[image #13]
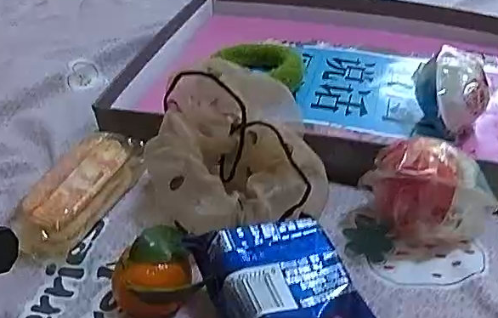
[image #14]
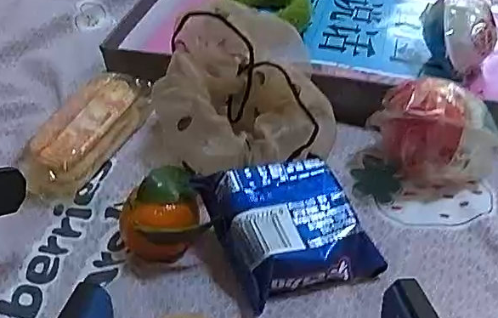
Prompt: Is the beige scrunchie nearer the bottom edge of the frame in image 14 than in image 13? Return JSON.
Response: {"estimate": "no"}

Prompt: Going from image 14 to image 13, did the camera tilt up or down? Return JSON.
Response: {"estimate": "up"}

